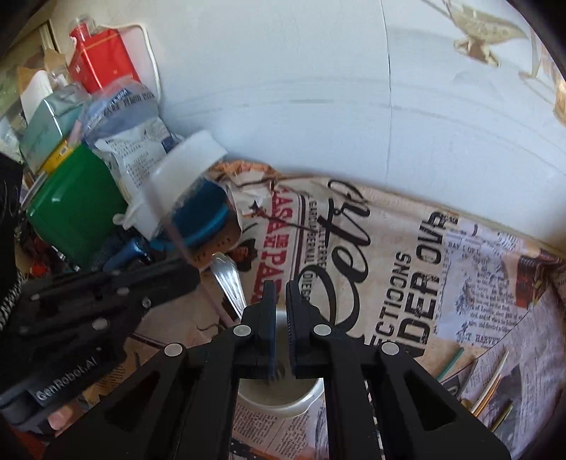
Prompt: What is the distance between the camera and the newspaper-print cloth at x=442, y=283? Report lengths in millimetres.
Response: Relative to the camera, the newspaper-print cloth at x=442, y=283 sits at a depth of 222 mm.

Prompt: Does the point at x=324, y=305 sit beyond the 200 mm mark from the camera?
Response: Yes

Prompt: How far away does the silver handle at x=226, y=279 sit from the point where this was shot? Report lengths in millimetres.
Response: In camera coordinates, the silver handle at x=226, y=279 has a depth of 150 mm.

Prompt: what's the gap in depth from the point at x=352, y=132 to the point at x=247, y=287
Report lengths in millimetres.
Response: The depth offset of the point at x=247, y=287 relative to the point at x=352, y=132 is 55 mm.

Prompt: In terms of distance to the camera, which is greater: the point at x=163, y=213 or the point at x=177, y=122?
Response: Between the point at x=163, y=213 and the point at x=177, y=122, the greater distance from the camera belongs to the point at x=177, y=122.

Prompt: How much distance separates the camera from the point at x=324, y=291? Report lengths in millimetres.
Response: Seen from the camera, the point at x=324, y=291 lies at a depth of 264 mm.

